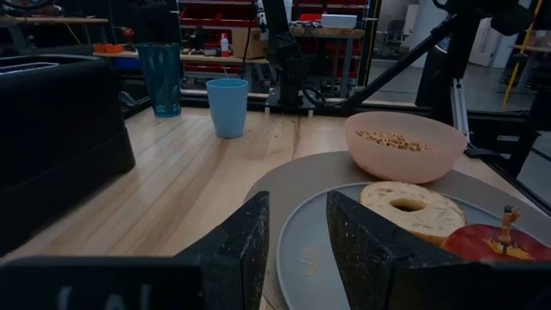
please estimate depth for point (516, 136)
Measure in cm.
64.0 cm
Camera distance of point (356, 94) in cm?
66.8 cm
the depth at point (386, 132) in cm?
48.3 cm
